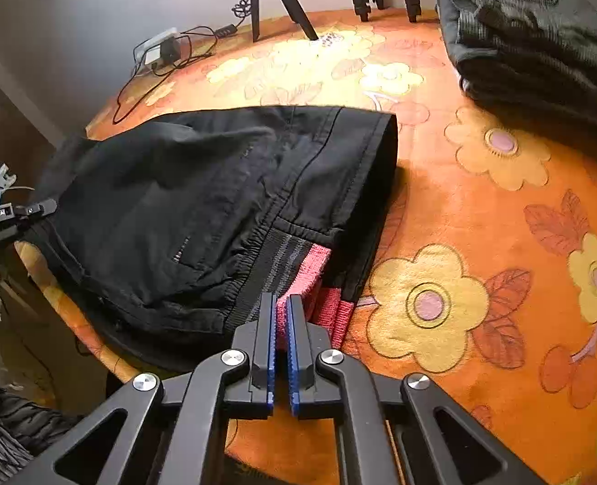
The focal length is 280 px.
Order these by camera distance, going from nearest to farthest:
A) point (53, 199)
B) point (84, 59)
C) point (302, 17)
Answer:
point (53, 199) → point (302, 17) → point (84, 59)

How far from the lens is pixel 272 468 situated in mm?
134

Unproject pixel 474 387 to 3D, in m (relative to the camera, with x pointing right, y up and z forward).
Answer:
(0.109, -0.088, 0.131)

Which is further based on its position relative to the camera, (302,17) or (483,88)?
(302,17)

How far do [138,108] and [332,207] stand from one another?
1.474 ft

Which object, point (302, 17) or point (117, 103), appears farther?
point (117, 103)

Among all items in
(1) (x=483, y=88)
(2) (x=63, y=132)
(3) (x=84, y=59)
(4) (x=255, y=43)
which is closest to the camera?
(1) (x=483, y=88)

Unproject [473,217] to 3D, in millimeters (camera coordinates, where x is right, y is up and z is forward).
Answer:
(128, 17, 178)

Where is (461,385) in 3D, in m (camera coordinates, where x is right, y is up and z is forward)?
(0.100, -0.086, 0.134)

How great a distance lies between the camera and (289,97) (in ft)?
0.953

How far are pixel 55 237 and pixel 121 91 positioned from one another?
492 mm

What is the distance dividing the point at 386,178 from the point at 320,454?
0.615ft

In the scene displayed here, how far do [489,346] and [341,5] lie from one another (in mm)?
569

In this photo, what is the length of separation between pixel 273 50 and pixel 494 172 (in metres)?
0.358

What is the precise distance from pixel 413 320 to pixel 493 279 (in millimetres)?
63

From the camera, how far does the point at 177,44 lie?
46.3 cm

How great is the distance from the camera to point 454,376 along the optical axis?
0.138m

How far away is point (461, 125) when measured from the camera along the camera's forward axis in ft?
0.708

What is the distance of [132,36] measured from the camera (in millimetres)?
498

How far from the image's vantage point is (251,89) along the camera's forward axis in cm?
32.1

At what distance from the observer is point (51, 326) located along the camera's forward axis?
0.796m

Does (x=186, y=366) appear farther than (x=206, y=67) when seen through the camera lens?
No

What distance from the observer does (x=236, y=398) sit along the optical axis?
0.068 metres
